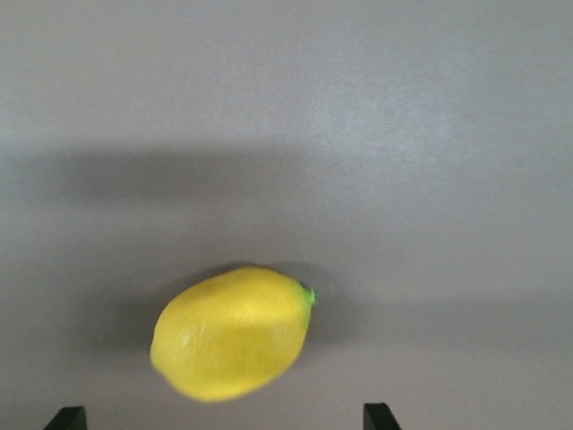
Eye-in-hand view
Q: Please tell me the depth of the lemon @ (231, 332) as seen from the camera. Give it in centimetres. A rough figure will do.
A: approx. 23 centimetres
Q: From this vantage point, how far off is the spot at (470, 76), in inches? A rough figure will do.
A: approx. 10 inches
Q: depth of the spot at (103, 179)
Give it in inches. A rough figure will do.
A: approx. 11 inches
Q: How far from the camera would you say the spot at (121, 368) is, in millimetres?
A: approx. 283 millimetres
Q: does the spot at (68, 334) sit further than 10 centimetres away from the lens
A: yes
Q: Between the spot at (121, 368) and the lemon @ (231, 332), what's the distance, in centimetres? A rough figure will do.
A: approx. 10 centimetres
